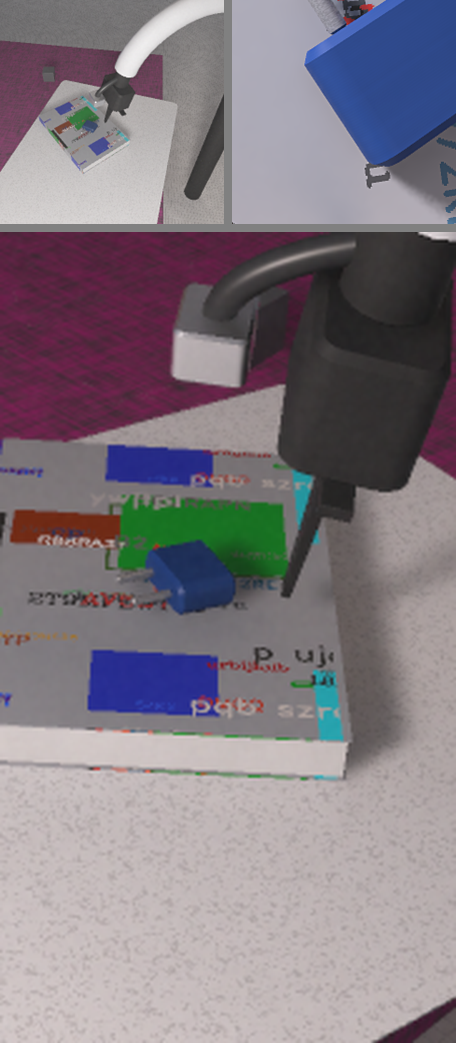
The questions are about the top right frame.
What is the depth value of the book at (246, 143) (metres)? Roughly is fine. 0.13 metres.
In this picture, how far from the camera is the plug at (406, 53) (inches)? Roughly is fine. 5 inches.
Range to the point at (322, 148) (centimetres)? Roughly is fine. 14 centimetres.
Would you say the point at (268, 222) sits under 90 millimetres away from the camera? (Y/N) N.
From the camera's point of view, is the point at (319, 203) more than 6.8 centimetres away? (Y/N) Y.
